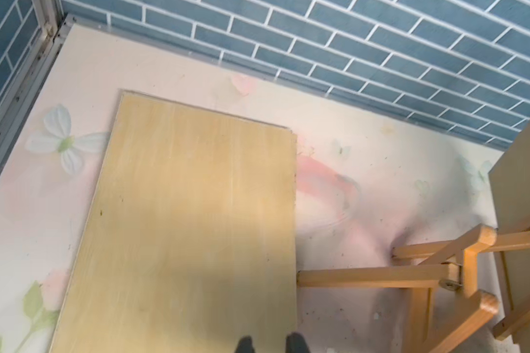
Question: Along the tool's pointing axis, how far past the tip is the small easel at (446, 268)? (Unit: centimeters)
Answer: The small easel at (446, 268) is 19.4 centimeters ahead.

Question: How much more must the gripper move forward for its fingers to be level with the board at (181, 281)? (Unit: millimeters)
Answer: About 261 millimeters along the axis.

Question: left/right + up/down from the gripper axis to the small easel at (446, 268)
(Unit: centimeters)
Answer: You'd move 18.5 centimeters to the right and 17.1 centimeters down.

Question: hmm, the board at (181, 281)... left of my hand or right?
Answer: Left, as far as I can tell.

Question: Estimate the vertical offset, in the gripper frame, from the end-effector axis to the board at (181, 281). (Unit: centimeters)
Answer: The gripper's vertical error to the board at (181, 281), expressed in its own frame, is 25.8 centimeters down.

